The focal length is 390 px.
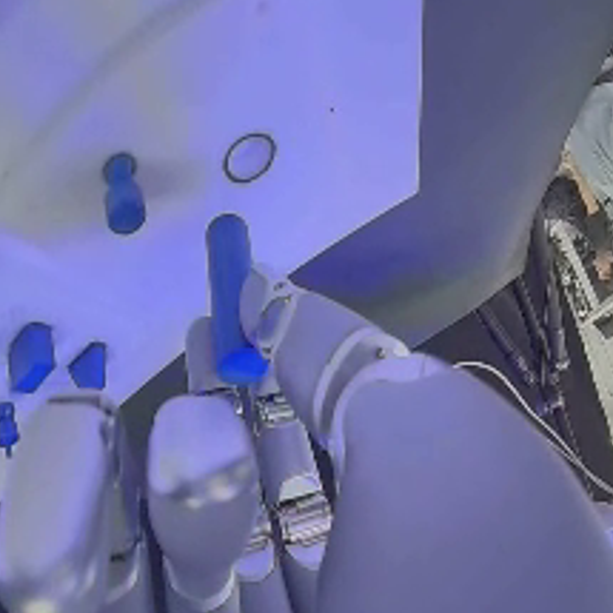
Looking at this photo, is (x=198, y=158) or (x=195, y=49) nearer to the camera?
(x=195, y=49)

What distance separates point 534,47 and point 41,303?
0.849 ft

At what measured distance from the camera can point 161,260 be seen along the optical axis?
180mm

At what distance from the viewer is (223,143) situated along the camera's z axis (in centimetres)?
15.1

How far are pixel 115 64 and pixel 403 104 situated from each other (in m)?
0.127

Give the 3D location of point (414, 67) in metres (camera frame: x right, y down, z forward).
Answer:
(0.044, -0.088, 0.163)

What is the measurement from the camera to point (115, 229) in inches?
4.75

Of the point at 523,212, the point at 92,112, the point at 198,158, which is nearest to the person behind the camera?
the point at 92,112

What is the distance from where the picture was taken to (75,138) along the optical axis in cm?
11.4

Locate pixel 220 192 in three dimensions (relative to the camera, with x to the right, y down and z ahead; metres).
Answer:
(-0.037, -0.040, 0.168)

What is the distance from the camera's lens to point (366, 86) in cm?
16.2

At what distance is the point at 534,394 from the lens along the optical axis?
0.590m

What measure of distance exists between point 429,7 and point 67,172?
139 mm

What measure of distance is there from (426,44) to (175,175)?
0.111m

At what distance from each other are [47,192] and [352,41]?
0.115m

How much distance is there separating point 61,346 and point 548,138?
0.341 metres

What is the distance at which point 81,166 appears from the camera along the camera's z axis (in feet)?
0.401

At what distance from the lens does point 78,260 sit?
0.495 ft

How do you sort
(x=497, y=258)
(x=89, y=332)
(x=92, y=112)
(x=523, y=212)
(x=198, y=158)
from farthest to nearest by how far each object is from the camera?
(x=497, y=258), (x=523, y=212), (x=89, y=332), (x=198, y=158), (x=92, y=112)

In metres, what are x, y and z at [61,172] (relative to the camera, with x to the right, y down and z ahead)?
(-0.082, -0.040, 0.119)

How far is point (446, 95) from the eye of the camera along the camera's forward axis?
18.6 cm

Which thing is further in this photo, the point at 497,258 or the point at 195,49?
the point at 497,258

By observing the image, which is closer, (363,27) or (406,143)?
(363,27)
